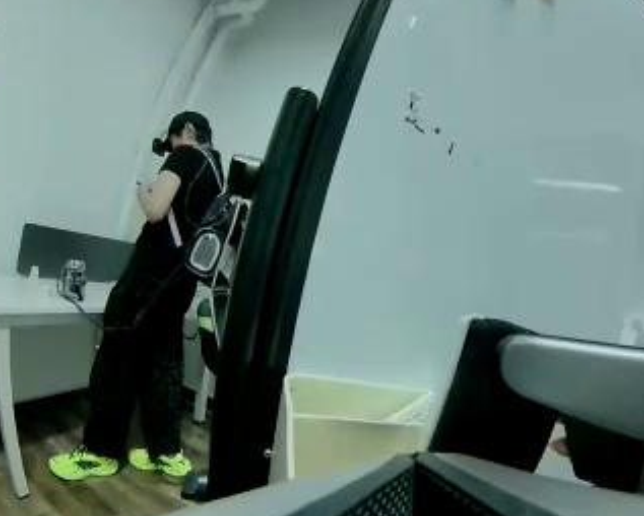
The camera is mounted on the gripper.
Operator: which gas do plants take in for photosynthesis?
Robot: carbon dioxide
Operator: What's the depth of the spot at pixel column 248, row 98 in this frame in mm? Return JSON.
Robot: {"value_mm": 2054}
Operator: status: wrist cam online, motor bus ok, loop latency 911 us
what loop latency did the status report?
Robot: The reported loop latency is 911 us.
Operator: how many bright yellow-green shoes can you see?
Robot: There are two bright yellow-green shoes.
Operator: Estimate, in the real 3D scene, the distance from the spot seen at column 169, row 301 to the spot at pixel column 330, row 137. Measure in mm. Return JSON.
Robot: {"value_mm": 1258}
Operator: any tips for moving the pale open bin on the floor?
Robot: Grip it by the rim on opposite sides and keep it upright so nothing inside spills out.
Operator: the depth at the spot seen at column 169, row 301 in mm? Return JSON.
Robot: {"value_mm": 1251}
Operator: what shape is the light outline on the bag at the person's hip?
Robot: It's a rounded oval-like loop.
